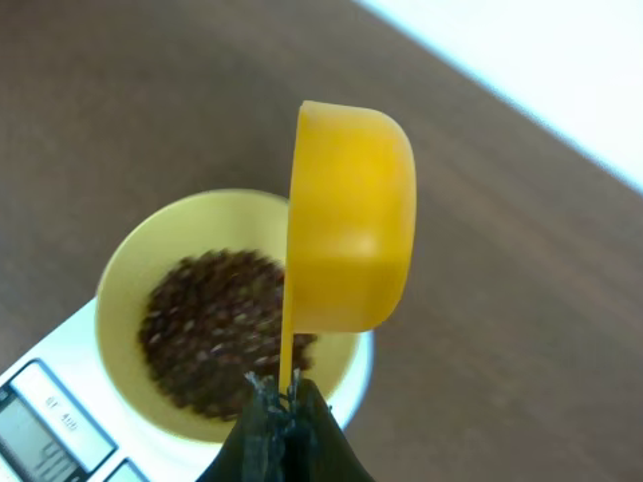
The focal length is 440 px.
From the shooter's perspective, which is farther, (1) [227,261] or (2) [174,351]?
(1) [227,261]

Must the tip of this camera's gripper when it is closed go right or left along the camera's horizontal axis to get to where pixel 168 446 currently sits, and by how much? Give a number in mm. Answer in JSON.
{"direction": "left", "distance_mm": 71}

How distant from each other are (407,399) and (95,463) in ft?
0.590

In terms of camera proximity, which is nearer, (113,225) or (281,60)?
(113,225)

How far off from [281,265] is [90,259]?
133 millimetres

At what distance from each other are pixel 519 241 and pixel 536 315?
6.0 centimetres

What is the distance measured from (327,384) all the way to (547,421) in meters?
0.176

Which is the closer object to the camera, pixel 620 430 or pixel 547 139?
pixel 620 430

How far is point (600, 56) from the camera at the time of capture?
352 millimetres

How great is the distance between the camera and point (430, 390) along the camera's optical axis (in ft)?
0.923

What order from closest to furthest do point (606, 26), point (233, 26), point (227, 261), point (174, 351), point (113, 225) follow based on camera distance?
point (174, 351), point (227, 261), point (113, 225), point (606, 26), point (233, 26)

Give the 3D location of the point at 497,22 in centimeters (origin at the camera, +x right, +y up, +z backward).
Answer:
(15.2, 18.9, -38.4)

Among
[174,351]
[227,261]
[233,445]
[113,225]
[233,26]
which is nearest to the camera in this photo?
[233,445]

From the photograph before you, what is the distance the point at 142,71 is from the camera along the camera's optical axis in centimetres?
35.9

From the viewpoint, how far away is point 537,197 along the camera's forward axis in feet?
1.227

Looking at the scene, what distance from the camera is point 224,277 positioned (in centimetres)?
23.7

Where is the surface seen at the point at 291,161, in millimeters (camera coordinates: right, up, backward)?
(-24, 63, -344)

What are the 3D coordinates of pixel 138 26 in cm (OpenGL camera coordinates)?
(-16.6, 19.6, -38.3)

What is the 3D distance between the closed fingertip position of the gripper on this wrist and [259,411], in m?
0.021

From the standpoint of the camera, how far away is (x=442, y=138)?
386 millimetres

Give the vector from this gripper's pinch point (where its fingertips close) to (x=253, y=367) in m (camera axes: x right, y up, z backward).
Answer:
(-0.028, -0.029, -0.124)

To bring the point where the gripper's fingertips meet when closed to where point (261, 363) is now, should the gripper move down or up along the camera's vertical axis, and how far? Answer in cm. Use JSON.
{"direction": "down", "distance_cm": 2.8}

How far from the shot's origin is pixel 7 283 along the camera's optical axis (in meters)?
0.259

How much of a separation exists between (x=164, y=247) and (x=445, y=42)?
1.138 feet

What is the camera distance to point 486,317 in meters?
0.313

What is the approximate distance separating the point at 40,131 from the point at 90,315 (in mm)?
167

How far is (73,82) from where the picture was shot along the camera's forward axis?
0.341 m
